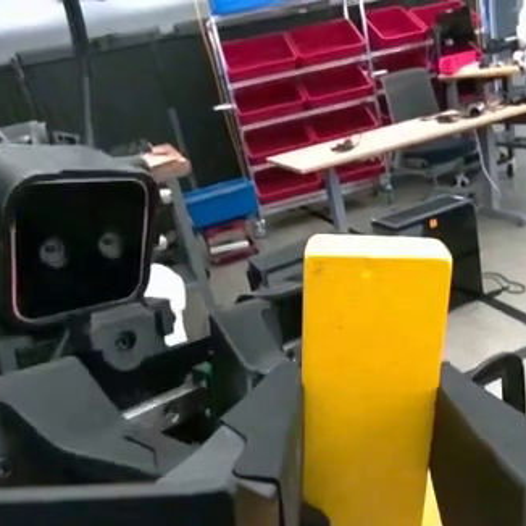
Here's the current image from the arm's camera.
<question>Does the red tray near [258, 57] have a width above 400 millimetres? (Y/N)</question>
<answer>N</answer>
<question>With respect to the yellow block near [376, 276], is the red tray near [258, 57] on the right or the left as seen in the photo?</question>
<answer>Left</answer>
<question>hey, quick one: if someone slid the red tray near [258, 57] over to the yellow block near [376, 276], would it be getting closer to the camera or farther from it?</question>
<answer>Closer</answer>
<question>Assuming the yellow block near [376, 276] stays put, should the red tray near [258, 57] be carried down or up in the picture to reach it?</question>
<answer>Down</answer>
